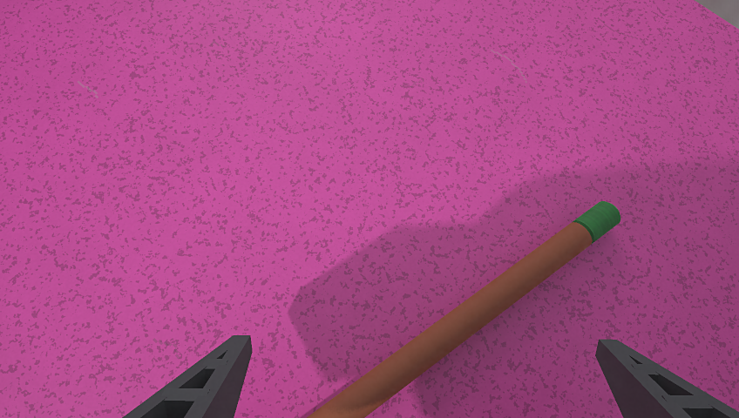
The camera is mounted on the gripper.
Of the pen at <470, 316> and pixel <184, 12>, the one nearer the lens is the pen at <470, 316>.
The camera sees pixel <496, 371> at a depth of 13.1 cm.
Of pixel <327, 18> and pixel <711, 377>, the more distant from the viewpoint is pixel <327, 18>.
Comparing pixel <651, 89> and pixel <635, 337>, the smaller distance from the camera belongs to pixel <635, 337>.
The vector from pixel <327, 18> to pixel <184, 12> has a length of 4.9 cm.
